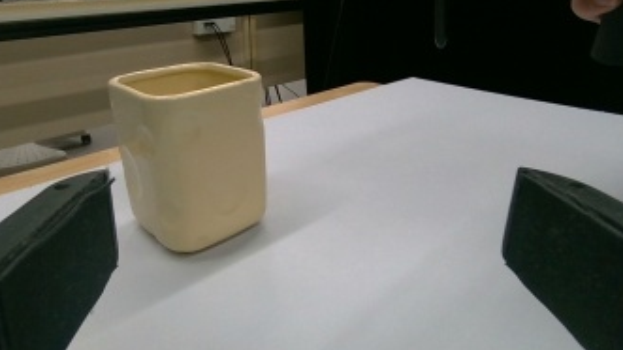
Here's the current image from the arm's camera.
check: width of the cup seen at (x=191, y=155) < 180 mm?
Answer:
Yes
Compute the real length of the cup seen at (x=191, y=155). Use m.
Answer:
~0.134 m
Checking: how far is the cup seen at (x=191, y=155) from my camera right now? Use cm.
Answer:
~23.8 cm
